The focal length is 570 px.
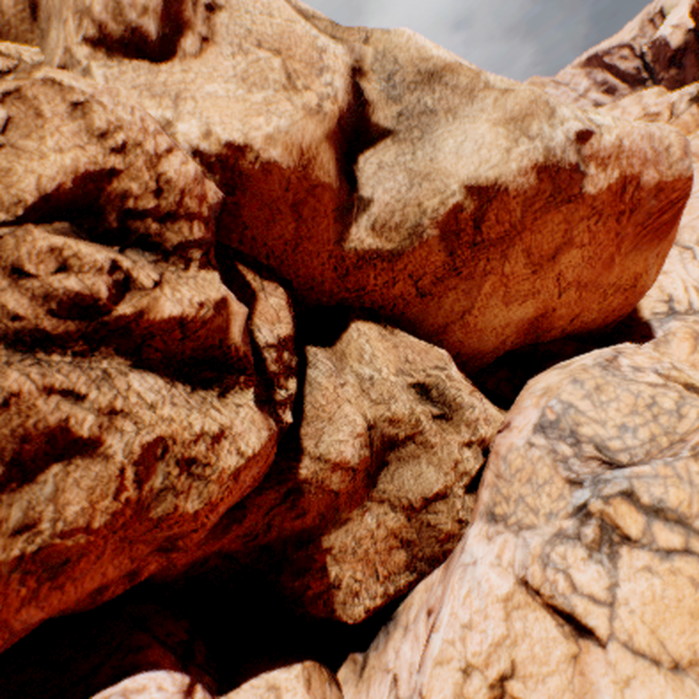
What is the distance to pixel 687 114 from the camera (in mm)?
40655

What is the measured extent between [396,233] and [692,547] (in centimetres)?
648

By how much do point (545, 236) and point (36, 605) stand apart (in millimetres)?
9577

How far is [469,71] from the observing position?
363 inches

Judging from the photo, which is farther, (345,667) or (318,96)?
(345,667)

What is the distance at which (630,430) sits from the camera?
29.2ft

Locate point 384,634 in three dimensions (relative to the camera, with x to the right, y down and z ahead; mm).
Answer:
(727, 5652, 11201)

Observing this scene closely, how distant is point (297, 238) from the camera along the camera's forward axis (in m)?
9.32

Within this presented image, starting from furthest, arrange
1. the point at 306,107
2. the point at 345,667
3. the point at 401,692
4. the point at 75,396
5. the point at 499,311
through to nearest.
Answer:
the point at 345,667 → the point at 499,311 → the point at 401,692 → the point at 306,107 → the point at 75,396

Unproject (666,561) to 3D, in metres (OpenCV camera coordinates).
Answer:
(4.28, 2.85, 7.29)

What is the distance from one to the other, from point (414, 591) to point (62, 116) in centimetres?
989

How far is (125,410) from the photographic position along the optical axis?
23.8 ft

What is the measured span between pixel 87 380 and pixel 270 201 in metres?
3.66

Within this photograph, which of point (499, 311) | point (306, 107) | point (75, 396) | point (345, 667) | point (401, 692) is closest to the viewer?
point (75, 396)

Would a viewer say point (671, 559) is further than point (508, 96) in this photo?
No

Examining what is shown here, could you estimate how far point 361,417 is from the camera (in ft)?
32.1

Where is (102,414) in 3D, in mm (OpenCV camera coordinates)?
(-2958, 784, 7141)

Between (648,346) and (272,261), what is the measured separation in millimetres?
7673

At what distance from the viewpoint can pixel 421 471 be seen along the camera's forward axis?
10.2 m

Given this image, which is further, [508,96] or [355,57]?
[355,57]

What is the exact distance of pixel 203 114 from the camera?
8.15 meters

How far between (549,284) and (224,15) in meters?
7.17

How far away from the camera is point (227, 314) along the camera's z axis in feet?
25.6
